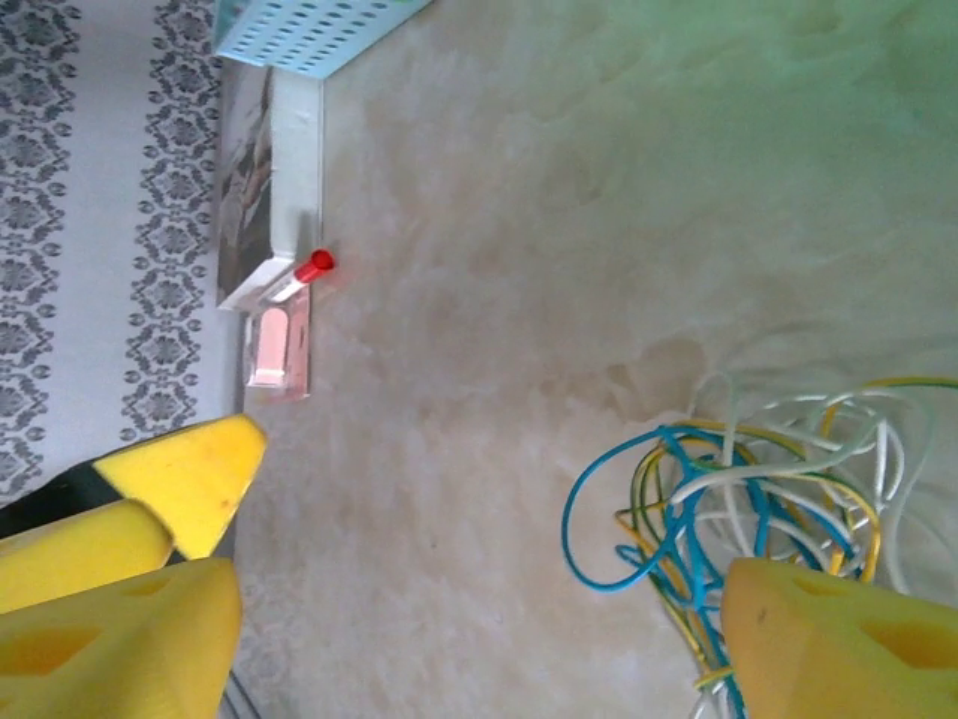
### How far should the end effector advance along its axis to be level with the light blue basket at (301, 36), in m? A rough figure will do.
0.37

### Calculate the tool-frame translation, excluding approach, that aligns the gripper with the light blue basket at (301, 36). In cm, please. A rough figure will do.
12 left and 10 up

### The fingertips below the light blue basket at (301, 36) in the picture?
yes

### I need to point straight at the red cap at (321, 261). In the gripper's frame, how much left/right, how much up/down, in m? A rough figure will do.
0.11 left and 0.04 down

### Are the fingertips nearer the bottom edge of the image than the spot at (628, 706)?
no

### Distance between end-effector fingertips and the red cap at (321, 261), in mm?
359

